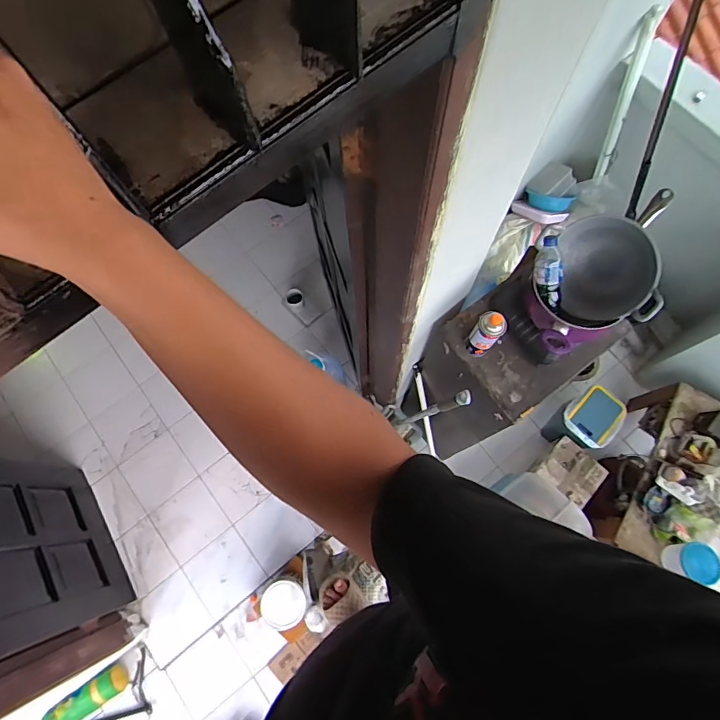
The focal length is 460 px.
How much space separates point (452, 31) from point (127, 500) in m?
2.349

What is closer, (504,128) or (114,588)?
(504,128)

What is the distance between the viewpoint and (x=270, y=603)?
1.880m

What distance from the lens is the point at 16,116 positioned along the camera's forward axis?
0.179 meters

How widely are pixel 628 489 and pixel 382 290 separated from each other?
7.061ft

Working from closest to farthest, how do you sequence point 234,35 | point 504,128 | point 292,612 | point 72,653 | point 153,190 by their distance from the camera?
1. point 153,190
2. point 234,35
3. point 504,128
4. point 72,653
5. point 292,612

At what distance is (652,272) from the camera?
1006 millimetres

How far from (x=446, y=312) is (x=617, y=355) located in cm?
173.7

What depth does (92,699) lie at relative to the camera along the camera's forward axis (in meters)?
1.907

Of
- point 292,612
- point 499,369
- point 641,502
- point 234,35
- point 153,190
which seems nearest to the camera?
point 153,190

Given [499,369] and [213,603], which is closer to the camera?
[499,369]

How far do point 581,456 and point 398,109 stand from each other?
7.058 feet

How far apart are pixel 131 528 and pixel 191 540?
0.284 metres

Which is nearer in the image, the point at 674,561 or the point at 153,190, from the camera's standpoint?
the point at 153,190

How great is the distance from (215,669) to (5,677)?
99.1cm

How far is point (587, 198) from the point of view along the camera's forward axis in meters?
2.261

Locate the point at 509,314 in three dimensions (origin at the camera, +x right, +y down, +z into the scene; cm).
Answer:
(40.5, -12.3, 123.5)

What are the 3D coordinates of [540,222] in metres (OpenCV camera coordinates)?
(0.867, -0.659, 2.184)

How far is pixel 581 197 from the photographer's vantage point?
2.335 metres

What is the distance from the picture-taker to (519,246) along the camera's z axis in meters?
2.123

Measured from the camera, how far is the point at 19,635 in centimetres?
149.5

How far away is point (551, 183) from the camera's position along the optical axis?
202.1 centimetres

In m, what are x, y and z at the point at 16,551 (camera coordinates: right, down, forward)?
(-1.198, 0.666, 1.587)
